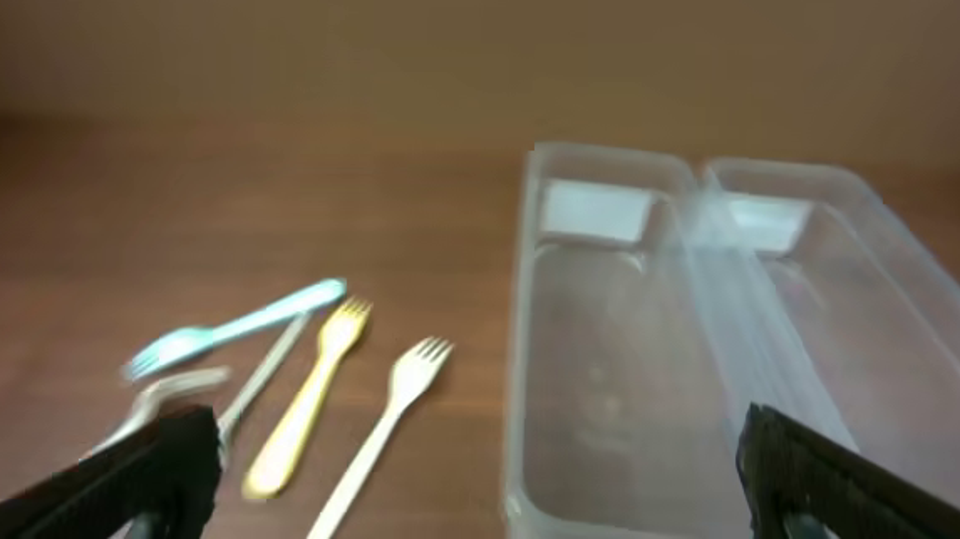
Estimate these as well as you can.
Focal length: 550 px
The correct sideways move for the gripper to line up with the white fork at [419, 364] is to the left.
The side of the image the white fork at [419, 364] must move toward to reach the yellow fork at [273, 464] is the left.
